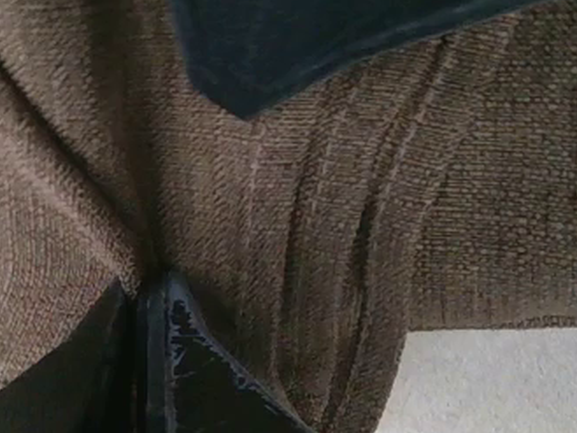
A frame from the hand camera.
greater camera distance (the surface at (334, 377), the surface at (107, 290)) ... the surface at (334, 377)
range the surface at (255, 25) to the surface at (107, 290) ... 5.8 cm
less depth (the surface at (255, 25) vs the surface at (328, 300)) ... the surface at (255, 25)
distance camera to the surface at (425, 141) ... 13.5 cm
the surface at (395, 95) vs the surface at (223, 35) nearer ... the surface at (223, 35)
